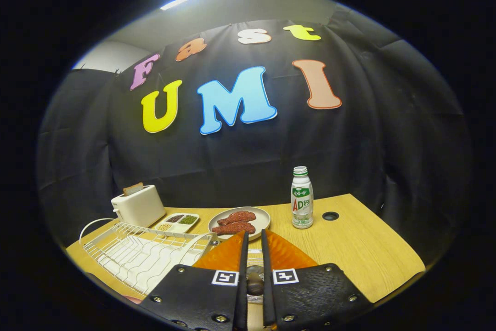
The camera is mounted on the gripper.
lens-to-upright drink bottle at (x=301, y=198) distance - 362 millimeters
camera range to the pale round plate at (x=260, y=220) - 459 millimeters
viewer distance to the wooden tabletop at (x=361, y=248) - 228 millimeters
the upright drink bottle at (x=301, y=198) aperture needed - 59 millimeters
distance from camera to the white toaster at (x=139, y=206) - 430 millimeters
